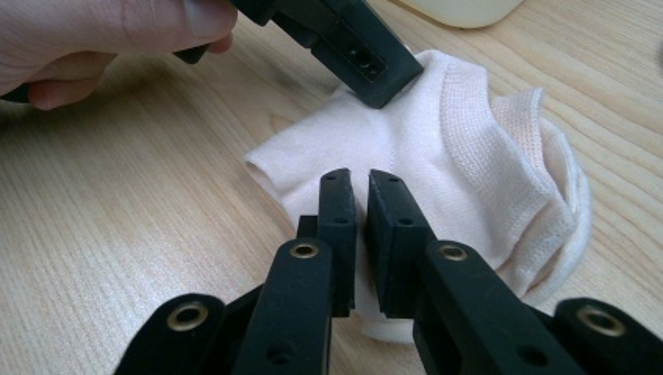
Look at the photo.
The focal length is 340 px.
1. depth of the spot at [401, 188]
That's 8.7cm.
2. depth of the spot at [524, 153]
That's 10.3cm.
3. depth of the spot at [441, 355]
That's 6.3cm.
